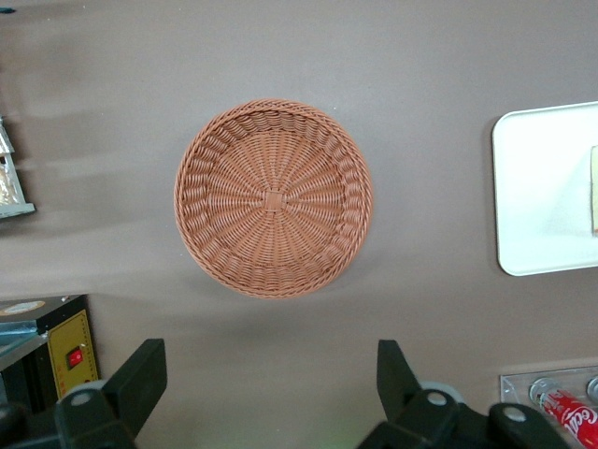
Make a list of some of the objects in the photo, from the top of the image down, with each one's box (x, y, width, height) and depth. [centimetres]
round wicker basket: [175, 99, 197, 199]; 57.7 cm
white tray: [492, 102, 106, 174]; 57.7 cm
light blue lantern: [0, 117, 35, 102]; 56.7 cm
black and yellow machine: [0, 295, 99, 118]; 49.6 cm
red soda can: [530, 378, 68, 71]; 52.8 cm

